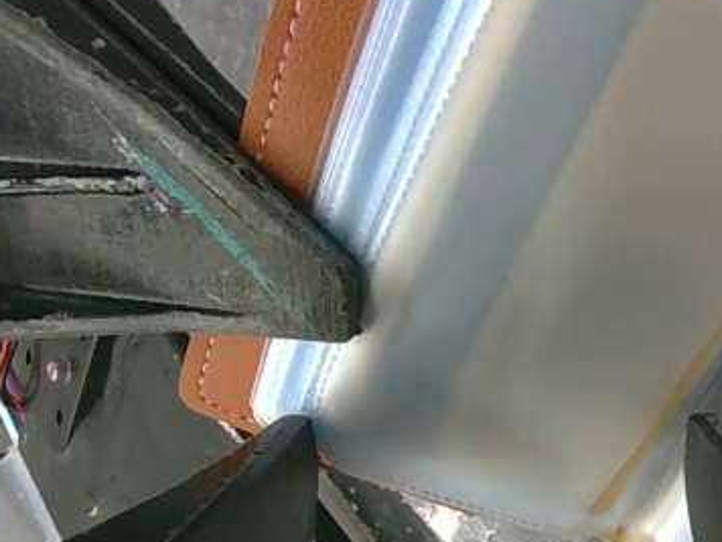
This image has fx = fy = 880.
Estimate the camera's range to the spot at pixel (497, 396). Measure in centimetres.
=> 13.7
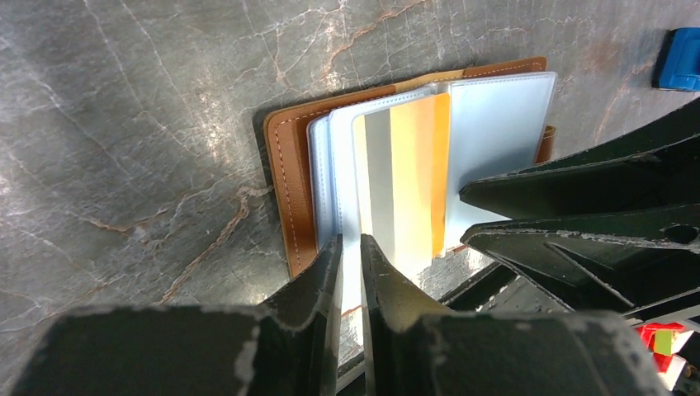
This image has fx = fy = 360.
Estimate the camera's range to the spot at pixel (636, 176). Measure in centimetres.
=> 16.9
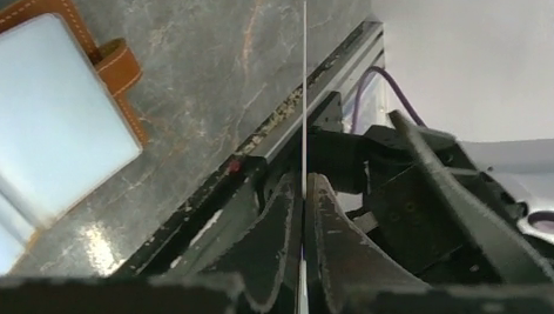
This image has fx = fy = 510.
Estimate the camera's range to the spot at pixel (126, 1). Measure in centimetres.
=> 29.5
